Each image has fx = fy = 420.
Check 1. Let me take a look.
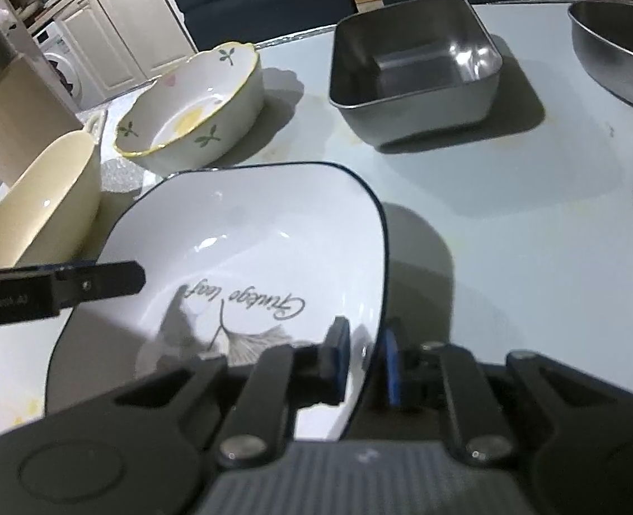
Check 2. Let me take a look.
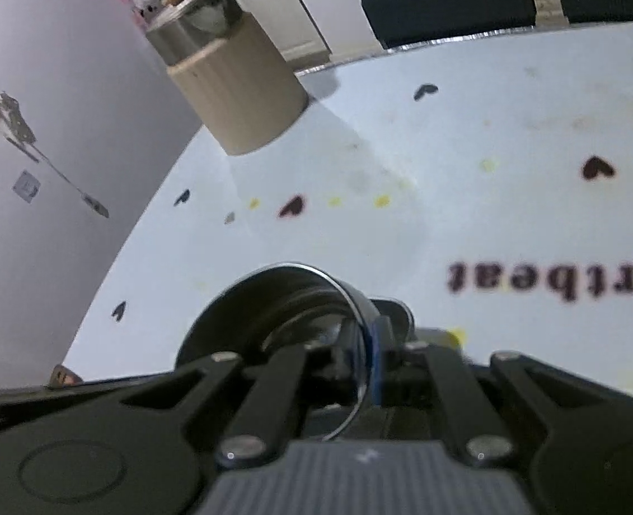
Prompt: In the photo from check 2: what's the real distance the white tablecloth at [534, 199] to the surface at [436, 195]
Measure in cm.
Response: 9.0 centimeters.

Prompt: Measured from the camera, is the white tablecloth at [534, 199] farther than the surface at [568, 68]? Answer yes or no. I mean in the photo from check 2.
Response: No.

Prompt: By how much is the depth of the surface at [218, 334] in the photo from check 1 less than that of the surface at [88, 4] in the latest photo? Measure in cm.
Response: 63.8 centimeters.

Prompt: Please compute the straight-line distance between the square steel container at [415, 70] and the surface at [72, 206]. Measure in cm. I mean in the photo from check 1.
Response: 28.9 centimeters.

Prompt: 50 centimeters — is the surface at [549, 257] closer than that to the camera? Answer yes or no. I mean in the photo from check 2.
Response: Yes.

